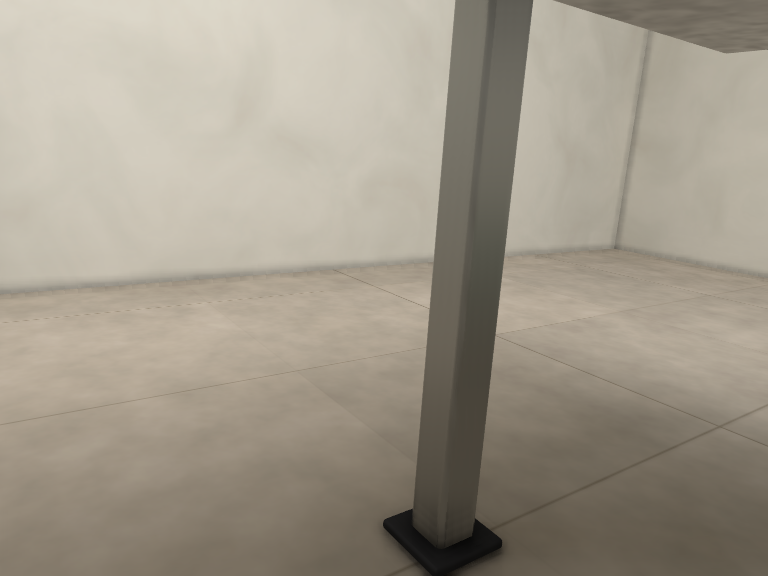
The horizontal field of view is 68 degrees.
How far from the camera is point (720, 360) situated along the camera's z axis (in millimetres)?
1473

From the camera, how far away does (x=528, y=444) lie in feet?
3.196

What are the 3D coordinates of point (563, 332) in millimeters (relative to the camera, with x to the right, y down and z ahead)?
(515, 128, 1630)

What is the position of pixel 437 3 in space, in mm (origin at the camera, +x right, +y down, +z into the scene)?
(214, -1139, 2274)

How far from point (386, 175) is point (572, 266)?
1.015 m

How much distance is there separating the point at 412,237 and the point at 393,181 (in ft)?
0.874

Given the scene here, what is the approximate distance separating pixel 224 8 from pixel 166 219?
70.4 cm

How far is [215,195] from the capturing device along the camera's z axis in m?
1.944

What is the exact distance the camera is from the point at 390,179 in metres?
2.338

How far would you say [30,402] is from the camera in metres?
1.011

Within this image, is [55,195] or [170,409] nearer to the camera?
[170,409]

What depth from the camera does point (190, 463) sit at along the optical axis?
2.798 feet

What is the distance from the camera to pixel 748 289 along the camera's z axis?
240.6 centimetres

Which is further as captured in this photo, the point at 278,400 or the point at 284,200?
the point at 284,200

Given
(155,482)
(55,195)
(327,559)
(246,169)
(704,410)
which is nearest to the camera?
(327,559)

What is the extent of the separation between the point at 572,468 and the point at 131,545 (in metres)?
0.644

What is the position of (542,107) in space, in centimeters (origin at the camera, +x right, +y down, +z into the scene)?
(76.5, -87.2, 274.4)

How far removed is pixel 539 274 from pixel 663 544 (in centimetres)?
177.7

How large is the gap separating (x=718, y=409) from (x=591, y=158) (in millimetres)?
2140

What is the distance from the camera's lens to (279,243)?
6.958ft

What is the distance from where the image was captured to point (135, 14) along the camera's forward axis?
5.537 ft

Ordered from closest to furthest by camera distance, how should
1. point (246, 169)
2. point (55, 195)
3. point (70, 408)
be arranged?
1. point (70, 408)
2. point (55, 195)
3. point (246, 169)

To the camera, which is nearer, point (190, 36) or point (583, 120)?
point (190, 36)
